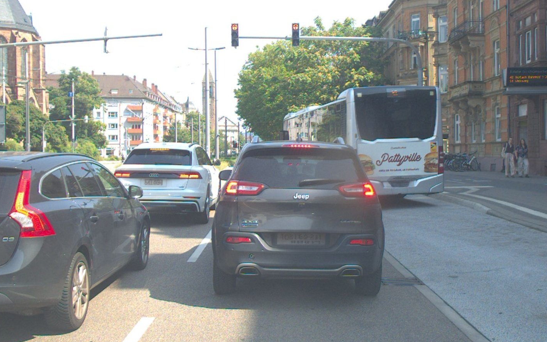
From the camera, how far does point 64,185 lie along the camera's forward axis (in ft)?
17.3

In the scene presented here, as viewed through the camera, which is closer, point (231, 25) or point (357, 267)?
point (357, 267)

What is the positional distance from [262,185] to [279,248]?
2.02 feet

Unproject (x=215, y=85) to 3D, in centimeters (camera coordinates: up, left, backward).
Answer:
(716, 508, -5452)

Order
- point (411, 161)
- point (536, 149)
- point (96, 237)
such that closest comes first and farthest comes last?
1. point (96, 237)
2. point (411, 161)
3. point (536, 149)

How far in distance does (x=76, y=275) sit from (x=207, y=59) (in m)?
40.5

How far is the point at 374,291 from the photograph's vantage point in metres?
6.54

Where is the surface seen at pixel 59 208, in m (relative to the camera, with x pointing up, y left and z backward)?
(-0.29, 1.71, -5.04)

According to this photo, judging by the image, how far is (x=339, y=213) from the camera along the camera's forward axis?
6.12 meters

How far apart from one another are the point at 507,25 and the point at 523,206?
23497 mm

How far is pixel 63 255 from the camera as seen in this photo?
4.84m

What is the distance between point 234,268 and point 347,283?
1134mm

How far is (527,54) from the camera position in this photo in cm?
2981

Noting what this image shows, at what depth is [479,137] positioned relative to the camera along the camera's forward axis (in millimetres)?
40532

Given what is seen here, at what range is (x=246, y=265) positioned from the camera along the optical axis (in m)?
6.08

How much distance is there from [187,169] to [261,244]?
673 cm

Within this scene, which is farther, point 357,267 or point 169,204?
point 169,204

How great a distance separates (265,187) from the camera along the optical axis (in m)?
6.15

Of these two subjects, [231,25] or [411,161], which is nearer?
[411,161]

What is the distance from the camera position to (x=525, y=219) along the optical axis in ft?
40.6

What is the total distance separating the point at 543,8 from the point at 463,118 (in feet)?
50.9

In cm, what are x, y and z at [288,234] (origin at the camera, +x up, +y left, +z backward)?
(-59, -15, -617)

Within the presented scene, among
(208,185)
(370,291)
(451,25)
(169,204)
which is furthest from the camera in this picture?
(451,25)
